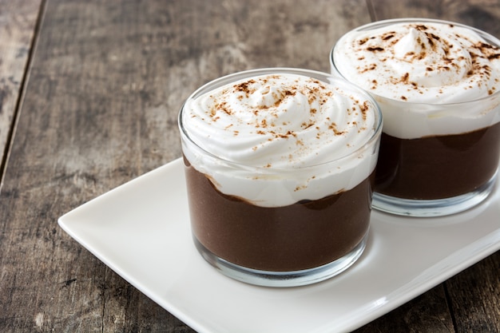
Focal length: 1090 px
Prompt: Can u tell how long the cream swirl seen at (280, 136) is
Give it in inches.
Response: ~3.0 inches.

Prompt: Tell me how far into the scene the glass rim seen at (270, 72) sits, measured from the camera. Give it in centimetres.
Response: ~50.1 centimetres.

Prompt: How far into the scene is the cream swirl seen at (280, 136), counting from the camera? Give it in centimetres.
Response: ~43.3 centimetres.

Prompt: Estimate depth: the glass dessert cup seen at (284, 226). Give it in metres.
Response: ~0.444 metres.

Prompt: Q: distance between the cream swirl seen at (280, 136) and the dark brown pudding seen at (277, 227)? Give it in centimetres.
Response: ~3.8 centimetres.

